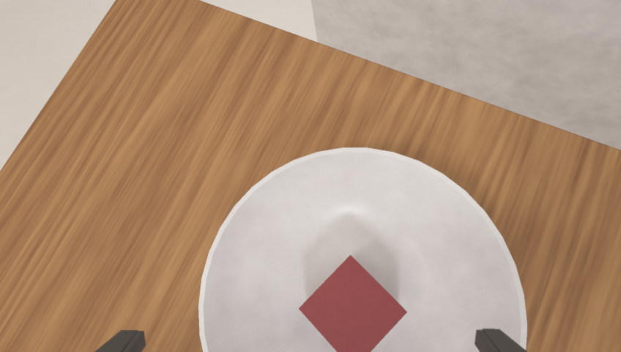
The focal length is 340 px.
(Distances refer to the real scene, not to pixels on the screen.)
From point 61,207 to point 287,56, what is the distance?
0.232m

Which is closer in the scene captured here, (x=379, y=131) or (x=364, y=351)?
(x=364, y=351)

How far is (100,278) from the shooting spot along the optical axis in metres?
0.267

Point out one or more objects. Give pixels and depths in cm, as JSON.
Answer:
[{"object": "block", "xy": [352, 309], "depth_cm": 20.1}, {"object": "bowl", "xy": [370, 224], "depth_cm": 24.8}]

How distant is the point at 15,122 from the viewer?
1.159 meters

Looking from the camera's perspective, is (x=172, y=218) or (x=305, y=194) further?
(x=172, y=218)

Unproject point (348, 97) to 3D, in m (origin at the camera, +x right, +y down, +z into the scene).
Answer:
(0.032, -0.065, 0.281)

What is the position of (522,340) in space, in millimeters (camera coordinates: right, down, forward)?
(112, 87, 179)

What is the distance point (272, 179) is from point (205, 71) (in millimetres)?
145

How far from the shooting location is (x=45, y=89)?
1.179 meters

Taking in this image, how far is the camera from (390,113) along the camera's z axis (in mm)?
273

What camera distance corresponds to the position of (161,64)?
311 mm

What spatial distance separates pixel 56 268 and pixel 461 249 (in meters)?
0.310

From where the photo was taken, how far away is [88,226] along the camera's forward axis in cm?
27.9

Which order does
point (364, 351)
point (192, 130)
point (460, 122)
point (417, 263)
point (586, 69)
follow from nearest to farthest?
1. point (364, 351)
2. point (417, 263)
3. point (460, 122)
4. point (192, 130)
5. point (586, 69)

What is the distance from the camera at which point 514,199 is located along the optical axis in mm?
245

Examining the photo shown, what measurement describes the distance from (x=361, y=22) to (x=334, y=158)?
0.650 metres

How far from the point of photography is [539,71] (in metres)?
0.663
